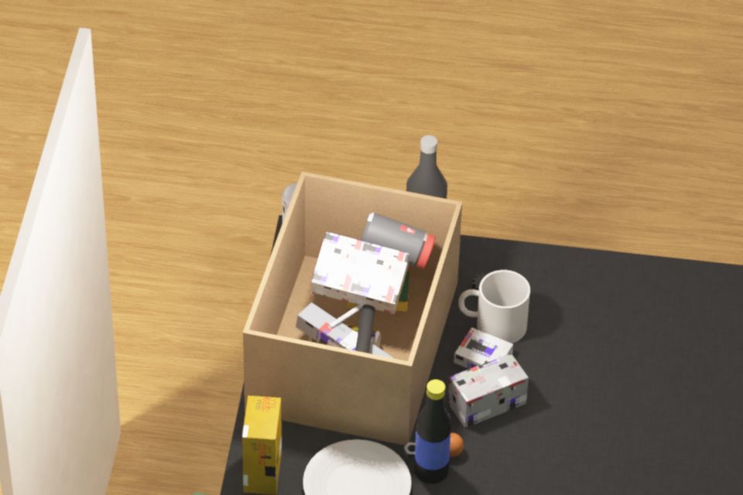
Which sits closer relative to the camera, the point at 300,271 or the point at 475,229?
the point at 300,271

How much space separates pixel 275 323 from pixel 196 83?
164.5cm

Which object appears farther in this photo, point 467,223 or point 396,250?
point 467,223

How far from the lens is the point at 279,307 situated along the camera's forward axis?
514.5 cm

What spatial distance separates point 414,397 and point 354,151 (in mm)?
1640

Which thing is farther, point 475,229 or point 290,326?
point 475,229

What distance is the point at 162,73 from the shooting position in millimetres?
6689

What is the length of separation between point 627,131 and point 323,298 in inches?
61.49

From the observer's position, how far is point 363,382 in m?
4.906

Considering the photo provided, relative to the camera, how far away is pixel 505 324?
5126mm

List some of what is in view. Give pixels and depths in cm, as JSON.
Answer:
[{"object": "jar", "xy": [398, 238], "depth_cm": 507.6}]

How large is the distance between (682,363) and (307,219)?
738 mm

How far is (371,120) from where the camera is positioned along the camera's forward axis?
659.6 centimetres

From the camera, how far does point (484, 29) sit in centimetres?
681.2

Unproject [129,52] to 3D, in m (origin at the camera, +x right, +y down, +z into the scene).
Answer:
(-0.577, -0.464, 6.735)

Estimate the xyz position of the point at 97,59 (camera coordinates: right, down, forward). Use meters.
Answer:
(-0.651, -0.448, 6.719)

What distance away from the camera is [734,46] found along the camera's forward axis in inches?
267.21

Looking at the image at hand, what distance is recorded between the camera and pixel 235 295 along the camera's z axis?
20.410 ft
